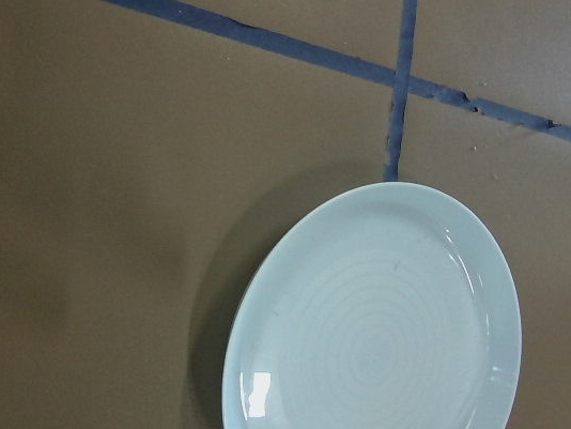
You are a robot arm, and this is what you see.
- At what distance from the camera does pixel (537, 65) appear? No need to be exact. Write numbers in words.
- Three hundred thirty millimetres
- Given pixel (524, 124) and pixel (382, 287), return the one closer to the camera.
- Pixel (382, 287)
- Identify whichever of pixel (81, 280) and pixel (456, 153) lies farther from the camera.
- Pixel (456, 153)
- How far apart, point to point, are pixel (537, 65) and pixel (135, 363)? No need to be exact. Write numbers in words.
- Three hundred five millimetres
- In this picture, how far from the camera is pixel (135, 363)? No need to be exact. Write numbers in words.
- Two hundred seventeen millimetres
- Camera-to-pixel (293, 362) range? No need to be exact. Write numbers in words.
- Two hundred fifty millimetres
